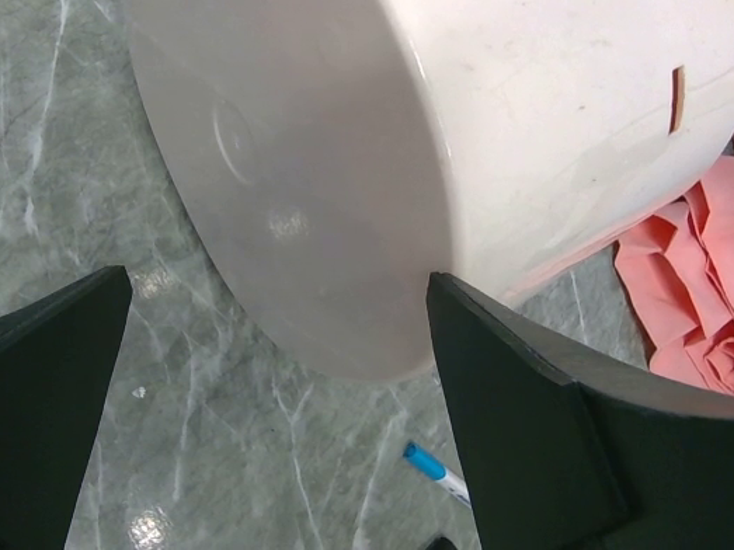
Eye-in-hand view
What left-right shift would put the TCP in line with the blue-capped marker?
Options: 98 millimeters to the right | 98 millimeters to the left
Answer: 98 millimeters to the right
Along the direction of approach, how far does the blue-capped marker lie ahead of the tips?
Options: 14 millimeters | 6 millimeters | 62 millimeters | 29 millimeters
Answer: 29 millimeters
